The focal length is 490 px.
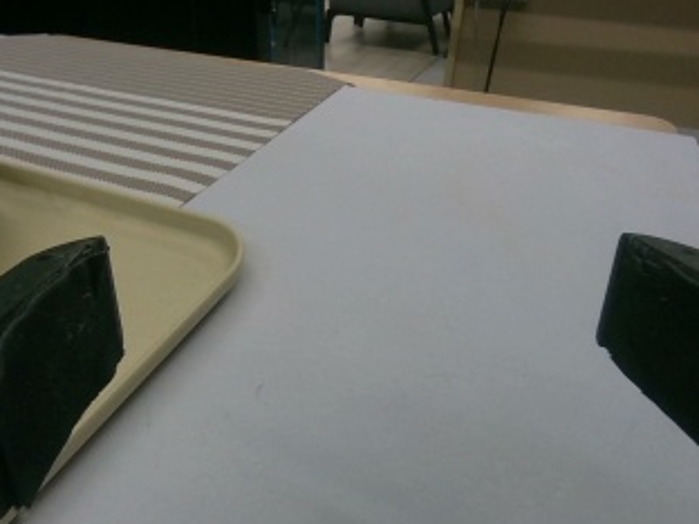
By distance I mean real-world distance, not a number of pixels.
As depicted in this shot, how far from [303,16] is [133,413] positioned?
6.438 ft

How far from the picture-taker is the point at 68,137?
346 mm

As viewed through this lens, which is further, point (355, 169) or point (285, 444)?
point (355, 169)

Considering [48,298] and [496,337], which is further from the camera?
[496,337]

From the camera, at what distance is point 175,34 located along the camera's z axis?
134.3 centimetres

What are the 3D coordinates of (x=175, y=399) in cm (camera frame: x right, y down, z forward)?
(-6.3, 5.0, 17.2)

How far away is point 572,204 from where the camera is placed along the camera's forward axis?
290 mm

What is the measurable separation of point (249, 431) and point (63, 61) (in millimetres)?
511

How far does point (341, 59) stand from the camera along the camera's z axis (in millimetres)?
3087

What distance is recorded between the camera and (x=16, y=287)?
0.066 metres

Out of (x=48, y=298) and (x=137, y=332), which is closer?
(x=48, y=298)

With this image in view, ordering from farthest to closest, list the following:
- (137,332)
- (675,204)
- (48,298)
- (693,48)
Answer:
(693,48), (675,204), (137,332), (48,298)

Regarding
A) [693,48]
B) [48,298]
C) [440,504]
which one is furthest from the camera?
[693,48]

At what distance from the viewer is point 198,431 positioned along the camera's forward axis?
163 millimetres

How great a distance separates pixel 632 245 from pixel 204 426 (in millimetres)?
139

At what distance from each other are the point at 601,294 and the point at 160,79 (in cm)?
42.2

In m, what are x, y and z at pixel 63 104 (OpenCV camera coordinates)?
(-0.243, -0.135, 0.400)

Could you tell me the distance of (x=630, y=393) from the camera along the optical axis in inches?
7.17

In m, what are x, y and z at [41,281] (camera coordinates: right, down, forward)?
(-0.044, 0.003, 0.067)

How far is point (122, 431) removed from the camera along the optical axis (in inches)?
6.36

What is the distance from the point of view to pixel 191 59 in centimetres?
51.9

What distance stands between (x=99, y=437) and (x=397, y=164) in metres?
0.238

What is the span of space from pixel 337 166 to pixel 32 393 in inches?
10.76
